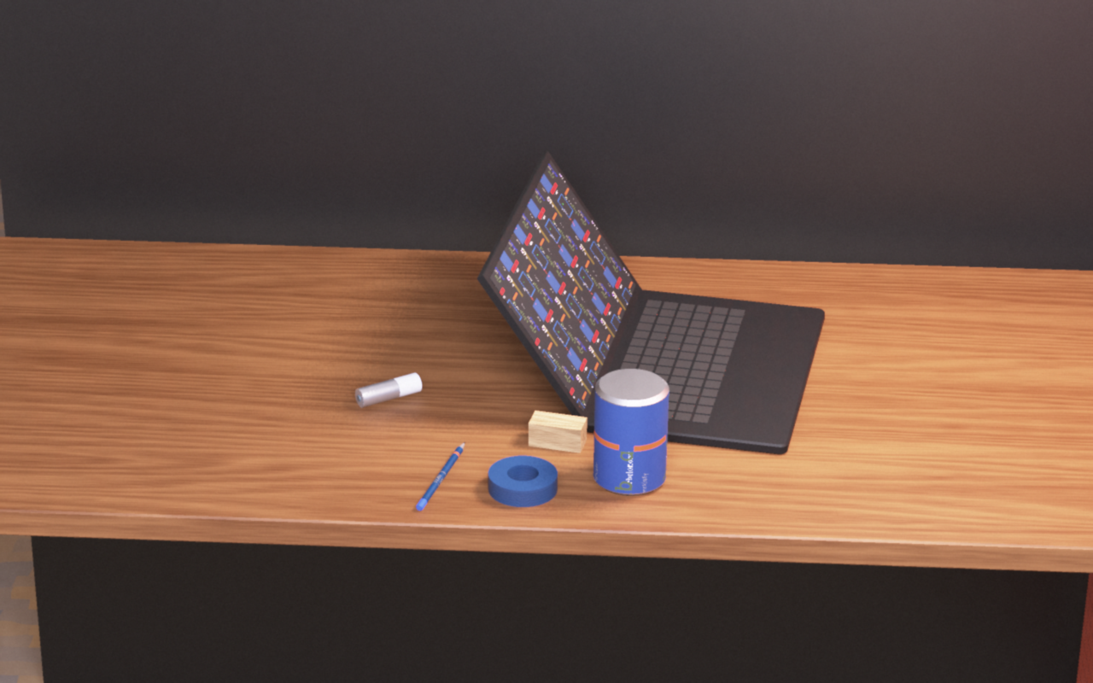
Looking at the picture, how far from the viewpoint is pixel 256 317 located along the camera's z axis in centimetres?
325.9

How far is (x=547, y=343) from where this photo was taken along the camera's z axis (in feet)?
9.95

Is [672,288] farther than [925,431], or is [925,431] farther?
[672,288]

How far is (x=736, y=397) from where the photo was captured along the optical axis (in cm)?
308.2

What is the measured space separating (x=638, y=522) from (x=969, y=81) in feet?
2.59

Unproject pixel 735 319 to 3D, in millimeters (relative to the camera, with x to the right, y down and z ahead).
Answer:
(211, -24, 3237)

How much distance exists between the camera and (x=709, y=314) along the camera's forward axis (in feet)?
10.66

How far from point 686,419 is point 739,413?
5.9 centimetres

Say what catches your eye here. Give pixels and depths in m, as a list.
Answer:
- block (558,431): 2.993 m
- battery (388,390): 3.079 m

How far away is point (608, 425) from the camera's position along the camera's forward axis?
9.484 feet

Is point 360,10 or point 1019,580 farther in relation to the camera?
point 1019,580

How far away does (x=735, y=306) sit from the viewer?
326.7 cm

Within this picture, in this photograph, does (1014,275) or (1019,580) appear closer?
(1014,275)

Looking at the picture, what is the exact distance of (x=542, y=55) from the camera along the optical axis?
132.92 inches

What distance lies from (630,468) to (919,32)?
735 millimetres

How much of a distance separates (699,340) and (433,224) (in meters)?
0.44

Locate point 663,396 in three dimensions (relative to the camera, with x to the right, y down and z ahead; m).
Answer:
(0.117, 0.055, 2.887)

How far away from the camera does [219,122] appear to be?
11.274 feet
